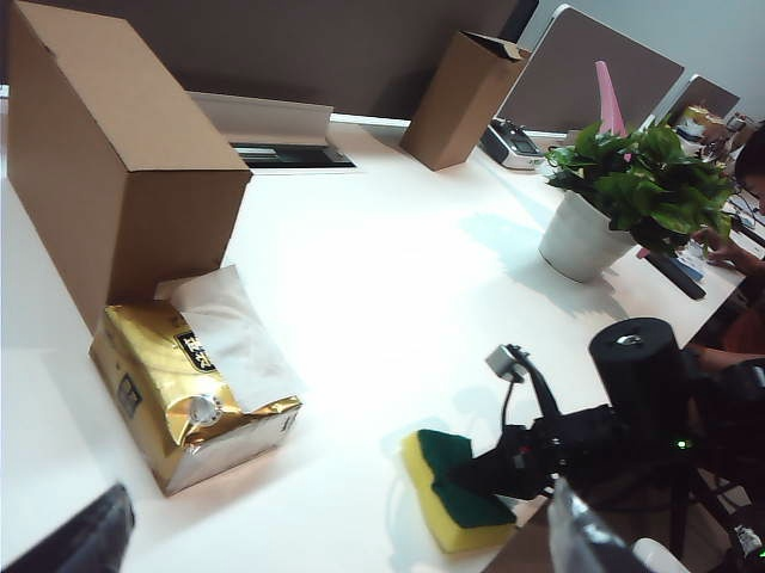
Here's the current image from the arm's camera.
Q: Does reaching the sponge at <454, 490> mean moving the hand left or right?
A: right
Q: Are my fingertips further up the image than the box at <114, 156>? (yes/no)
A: No
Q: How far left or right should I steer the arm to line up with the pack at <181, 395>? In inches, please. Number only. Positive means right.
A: -5.4
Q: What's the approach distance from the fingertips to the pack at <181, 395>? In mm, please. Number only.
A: 225
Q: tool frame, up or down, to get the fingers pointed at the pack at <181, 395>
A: down
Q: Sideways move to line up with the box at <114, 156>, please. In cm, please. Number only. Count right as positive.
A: -17.5
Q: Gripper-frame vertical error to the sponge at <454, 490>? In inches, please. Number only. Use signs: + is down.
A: 11.9
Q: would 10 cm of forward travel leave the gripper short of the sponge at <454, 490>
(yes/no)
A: Yes
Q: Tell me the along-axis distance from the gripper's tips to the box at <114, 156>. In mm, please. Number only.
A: 286
